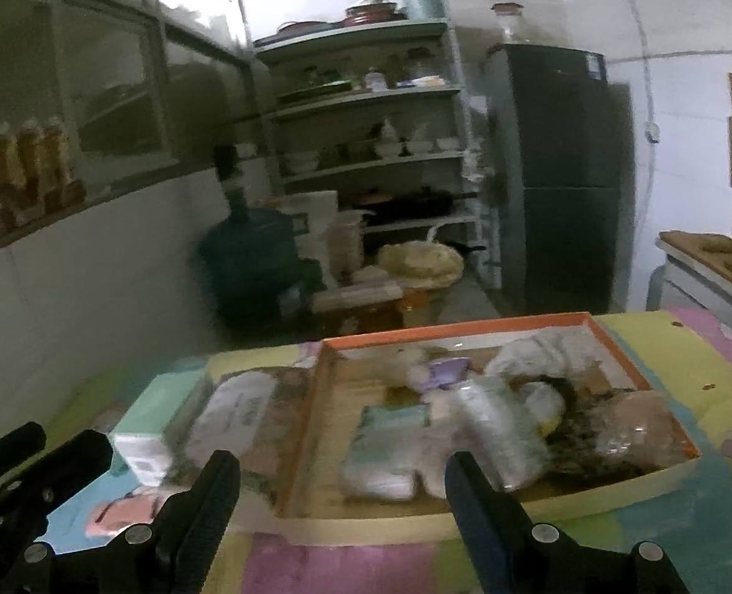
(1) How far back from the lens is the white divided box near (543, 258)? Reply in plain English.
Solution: I don't see any white divided box in this image.
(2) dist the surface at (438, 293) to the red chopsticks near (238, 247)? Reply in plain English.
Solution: I can't tell, because I don't see any red chopsticks.
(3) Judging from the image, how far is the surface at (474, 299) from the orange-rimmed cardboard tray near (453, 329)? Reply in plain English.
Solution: 832 mm or so.
